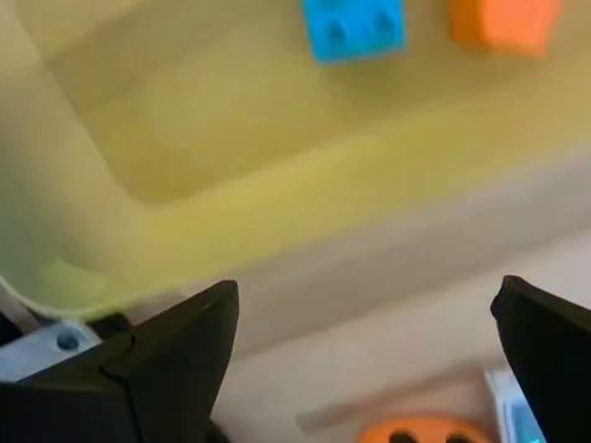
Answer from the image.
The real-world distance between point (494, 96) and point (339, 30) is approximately 7.4 cm.
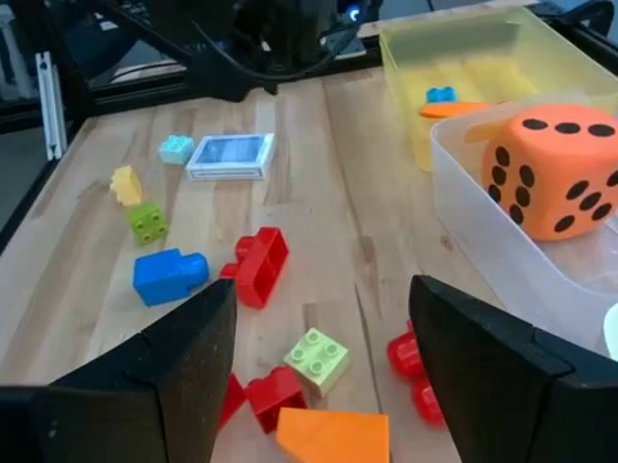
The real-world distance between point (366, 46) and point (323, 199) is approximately 34.3 cm.
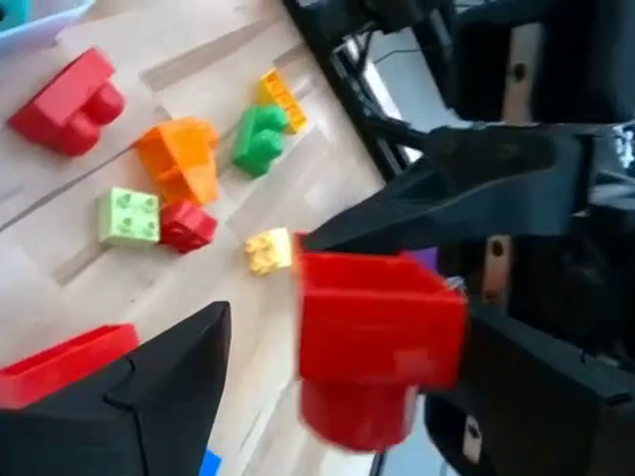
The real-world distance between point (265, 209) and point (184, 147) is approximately 11.4 cm.
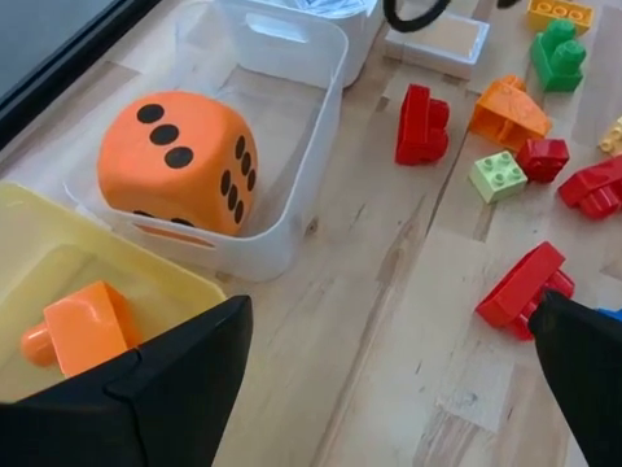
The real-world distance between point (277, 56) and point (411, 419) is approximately 31.5 cm.
